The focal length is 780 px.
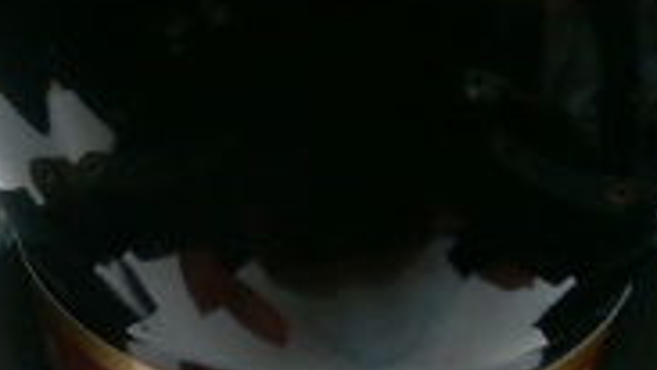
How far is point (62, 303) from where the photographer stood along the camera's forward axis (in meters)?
0.07

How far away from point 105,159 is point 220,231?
1.0cm

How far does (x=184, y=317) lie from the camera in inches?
2.59

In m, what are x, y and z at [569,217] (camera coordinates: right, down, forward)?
(0.019, 0.003, 0.064)

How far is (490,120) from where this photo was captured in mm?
56

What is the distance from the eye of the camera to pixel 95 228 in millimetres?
64

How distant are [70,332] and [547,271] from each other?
0.151 feet

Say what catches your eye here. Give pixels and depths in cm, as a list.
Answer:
- bottle (350,192): 5.8 cm

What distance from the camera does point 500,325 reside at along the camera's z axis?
0.224 ft

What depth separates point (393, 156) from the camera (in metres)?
0.06

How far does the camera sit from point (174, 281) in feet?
0.21

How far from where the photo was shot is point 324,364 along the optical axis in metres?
0.07

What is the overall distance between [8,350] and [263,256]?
3.8cm

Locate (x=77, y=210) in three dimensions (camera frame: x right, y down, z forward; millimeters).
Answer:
(-21, 2, 64)
